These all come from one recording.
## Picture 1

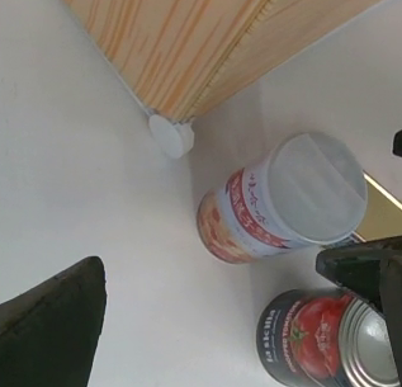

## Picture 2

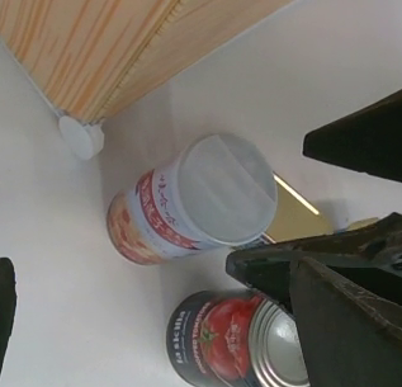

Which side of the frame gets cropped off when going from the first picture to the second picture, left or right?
Left.
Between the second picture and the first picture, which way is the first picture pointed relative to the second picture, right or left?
Left.
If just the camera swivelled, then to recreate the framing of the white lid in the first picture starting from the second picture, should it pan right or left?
Left.
